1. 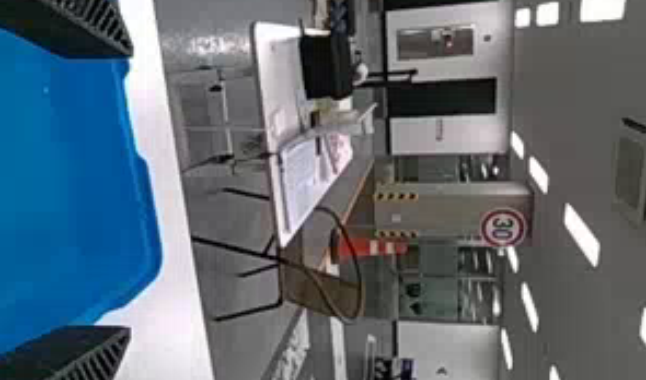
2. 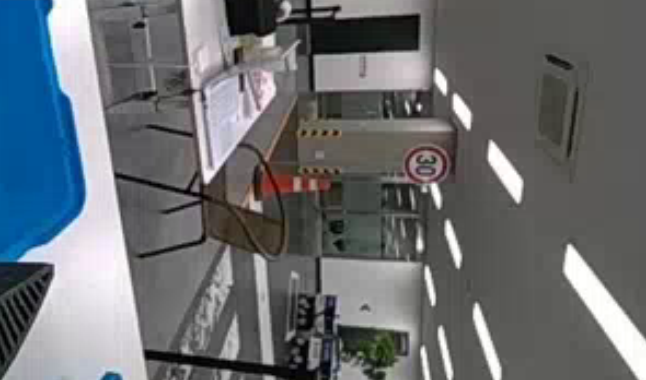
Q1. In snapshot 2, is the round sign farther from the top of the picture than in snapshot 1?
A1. no

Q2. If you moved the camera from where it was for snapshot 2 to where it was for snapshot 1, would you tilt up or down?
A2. up

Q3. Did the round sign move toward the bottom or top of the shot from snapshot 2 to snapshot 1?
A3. bottom

